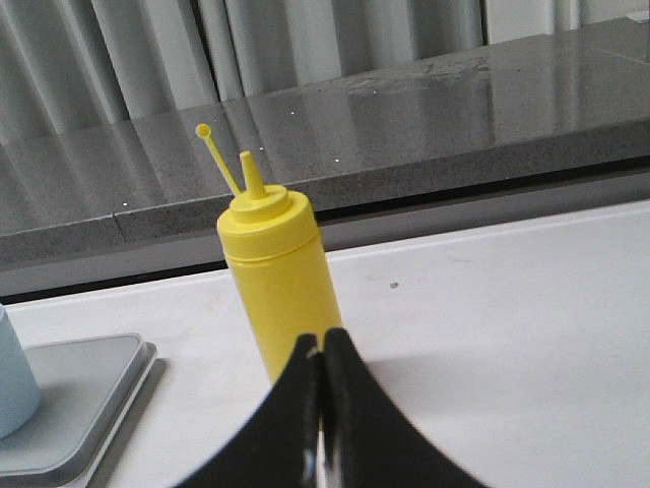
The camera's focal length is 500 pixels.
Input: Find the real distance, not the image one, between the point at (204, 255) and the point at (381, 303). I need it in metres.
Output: Roughly 0.245 metres.
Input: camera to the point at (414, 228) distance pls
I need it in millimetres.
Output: 590 millimetres, roughly.
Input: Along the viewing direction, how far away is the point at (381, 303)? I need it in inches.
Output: Estimated at 19.1 inches.
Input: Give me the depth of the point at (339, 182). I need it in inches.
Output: Somewhere near 21.8 inches.
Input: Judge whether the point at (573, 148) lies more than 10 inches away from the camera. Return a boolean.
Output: True
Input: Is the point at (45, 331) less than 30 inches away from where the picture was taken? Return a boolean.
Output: True
